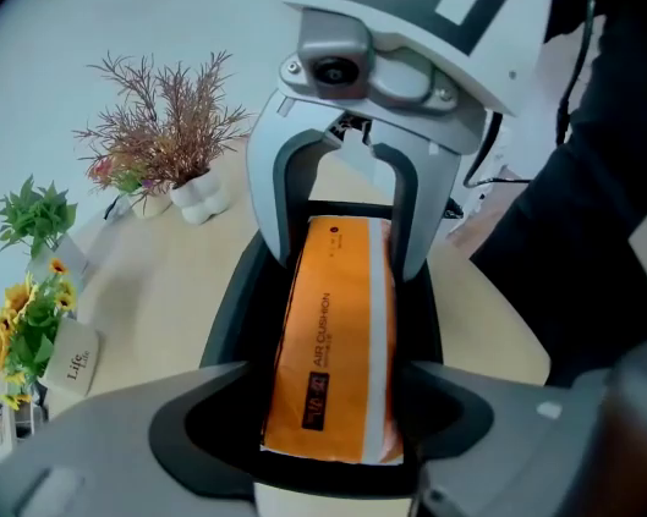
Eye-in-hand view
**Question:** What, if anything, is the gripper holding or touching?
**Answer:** It appears to be holding an orange package labelled "AIR CUSHION".

**Question:** Please tell me the depth of the surface at (422, 224) as seen from the camera.
**Answer:** 9.6 centimeters

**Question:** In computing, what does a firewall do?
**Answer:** A firewall monitors network traffic and blocks connections that break its security rules.

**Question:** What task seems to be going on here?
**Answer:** Handling a packaged item

**Question:** Tell me the distance between the camera and the surface at (442, 183).
**Answer:** 8.4 centimeters

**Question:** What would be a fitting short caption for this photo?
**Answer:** Robot grippers at a tabletop

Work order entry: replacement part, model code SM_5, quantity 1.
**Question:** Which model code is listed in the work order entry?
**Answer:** The model code listed is SM_5.

